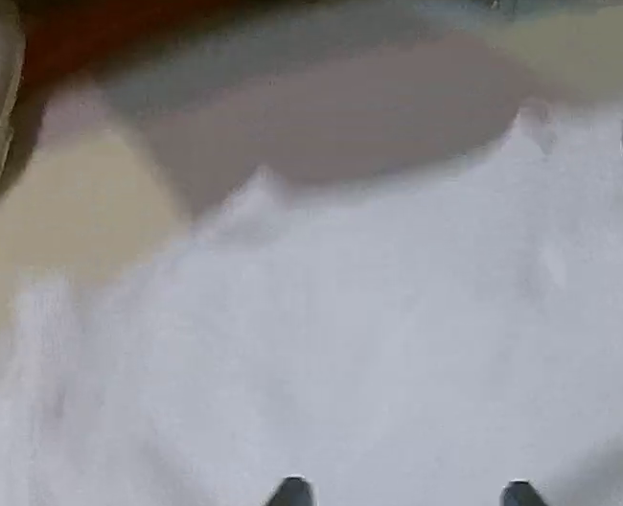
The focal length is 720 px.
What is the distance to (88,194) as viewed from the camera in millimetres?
311

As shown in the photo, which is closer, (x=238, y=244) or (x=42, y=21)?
(x=238, y=244)

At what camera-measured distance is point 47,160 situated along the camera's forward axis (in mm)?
337

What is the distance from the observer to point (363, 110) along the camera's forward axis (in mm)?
372

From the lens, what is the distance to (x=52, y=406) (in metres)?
0.202

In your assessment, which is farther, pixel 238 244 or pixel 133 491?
pixel 238 244

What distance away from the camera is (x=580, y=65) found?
44.0cm

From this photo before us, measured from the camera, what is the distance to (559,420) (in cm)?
19.1

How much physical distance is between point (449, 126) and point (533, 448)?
0.212 m

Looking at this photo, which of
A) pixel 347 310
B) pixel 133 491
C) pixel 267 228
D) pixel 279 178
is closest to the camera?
pixel 133 491

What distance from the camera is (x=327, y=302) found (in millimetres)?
238

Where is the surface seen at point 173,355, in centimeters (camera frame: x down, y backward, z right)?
(3.1, -22.0, -4.3)

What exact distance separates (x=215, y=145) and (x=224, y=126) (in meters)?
0.020

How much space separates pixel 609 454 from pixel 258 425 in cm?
9.9

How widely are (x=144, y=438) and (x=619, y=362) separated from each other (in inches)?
5.79

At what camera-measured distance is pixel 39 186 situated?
12.51 inches

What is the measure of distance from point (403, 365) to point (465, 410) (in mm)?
25

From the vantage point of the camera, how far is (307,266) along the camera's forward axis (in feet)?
0.828

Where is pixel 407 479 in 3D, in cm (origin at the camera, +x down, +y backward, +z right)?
(5.9, -17.8, 2.4)

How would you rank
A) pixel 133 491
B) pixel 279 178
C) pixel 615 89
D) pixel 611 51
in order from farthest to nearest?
pixel 611 51
pixel 615 89
pixel 279 178
pixel 133 491

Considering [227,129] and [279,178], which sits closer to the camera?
[279,178]

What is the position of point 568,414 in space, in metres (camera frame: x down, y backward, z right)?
(0.046, -0.193, 0.074)

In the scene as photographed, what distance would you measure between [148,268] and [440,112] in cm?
18.9
